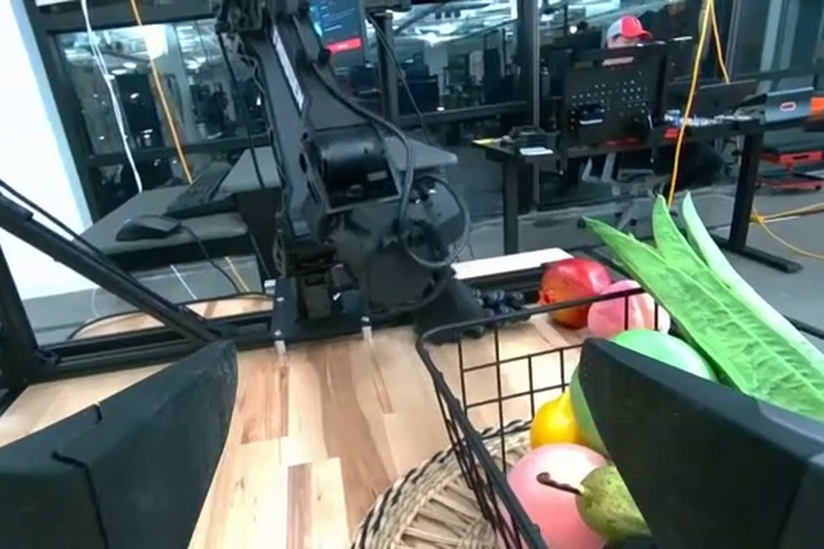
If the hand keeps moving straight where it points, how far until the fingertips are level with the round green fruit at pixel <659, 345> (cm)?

~14.1 centimetres

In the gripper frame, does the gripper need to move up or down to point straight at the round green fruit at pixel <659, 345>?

down

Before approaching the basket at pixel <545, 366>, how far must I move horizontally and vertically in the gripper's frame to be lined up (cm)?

right: 16.5 centimetres / down: 20.5 centimetres

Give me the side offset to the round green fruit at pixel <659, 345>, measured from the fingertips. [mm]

right: 147 millimetres

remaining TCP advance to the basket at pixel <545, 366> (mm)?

~333 millimetres

